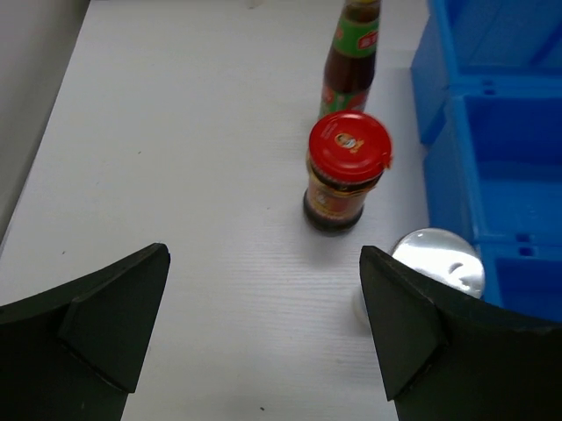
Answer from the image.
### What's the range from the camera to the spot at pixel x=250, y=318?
approximately 0.351 m

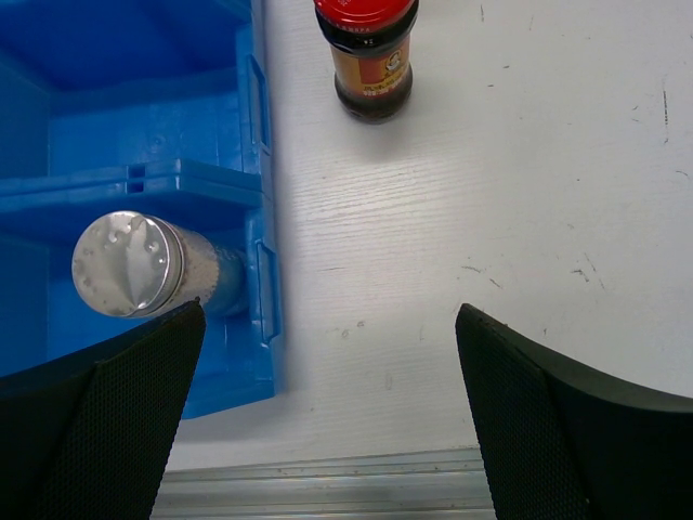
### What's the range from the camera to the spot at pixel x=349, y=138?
approximately 0.376 m

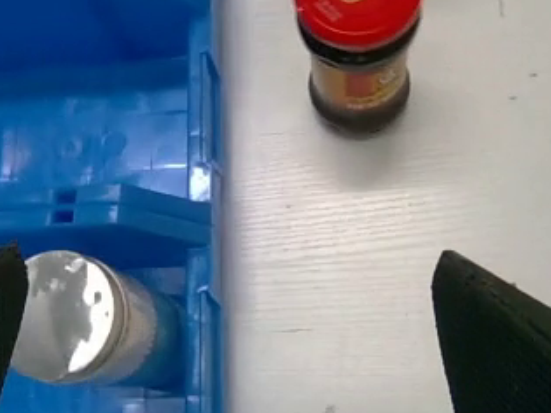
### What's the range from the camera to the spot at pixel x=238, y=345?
approximately 0.436 m

